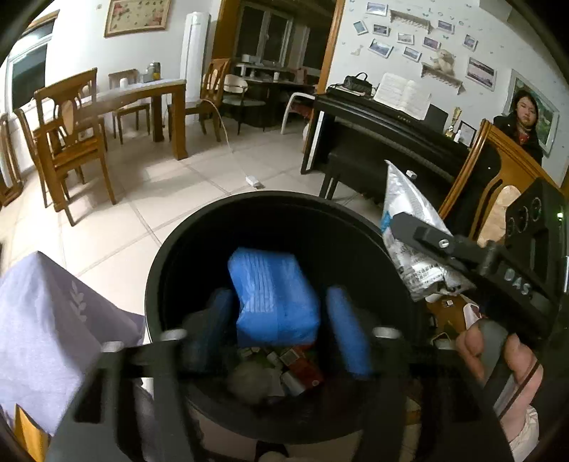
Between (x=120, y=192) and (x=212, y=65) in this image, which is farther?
(x=212, y=65)

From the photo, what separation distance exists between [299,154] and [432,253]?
234.7 centimetres

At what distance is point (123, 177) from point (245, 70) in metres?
2.810

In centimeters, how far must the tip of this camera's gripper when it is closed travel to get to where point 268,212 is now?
16.8

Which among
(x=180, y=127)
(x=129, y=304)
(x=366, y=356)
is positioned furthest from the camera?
(x=180, y=127)

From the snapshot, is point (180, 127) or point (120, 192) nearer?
point (120, 192)

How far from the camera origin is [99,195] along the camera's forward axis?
130.5 centimetres

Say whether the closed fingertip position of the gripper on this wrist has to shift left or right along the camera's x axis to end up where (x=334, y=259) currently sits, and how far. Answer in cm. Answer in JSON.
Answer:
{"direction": "right", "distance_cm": 7.9}

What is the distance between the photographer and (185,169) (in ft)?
5.622

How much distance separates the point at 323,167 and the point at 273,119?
1.460 metres

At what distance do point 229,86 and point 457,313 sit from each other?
2863 millimetres

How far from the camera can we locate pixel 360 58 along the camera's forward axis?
1.400 metres

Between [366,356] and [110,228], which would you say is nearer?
[366,356]

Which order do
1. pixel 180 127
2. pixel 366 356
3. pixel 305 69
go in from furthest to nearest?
pixel 305 69 → pixel 180 127 → pixel 366 356

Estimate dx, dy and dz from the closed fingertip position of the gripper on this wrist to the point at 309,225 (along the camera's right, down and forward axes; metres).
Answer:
(0.042, -0.052, 0.172)

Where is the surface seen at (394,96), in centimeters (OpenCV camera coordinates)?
(83.1, -102.6, 118.7)

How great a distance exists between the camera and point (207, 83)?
1.990 meters

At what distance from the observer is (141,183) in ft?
4.861

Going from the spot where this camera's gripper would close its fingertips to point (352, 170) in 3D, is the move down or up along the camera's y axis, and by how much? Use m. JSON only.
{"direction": "up", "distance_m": 0.420}

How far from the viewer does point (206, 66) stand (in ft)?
7.927

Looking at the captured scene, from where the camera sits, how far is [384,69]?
1.317 m

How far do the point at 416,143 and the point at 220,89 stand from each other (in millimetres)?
1944

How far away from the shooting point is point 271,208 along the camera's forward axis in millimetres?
282

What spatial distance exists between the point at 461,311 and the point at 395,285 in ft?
1.622

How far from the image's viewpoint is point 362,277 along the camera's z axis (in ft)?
0.935

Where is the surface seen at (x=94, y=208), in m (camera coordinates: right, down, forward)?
(-1.377, -0.218, 1.195)

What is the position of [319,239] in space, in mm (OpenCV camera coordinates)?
(56, 2, 309)
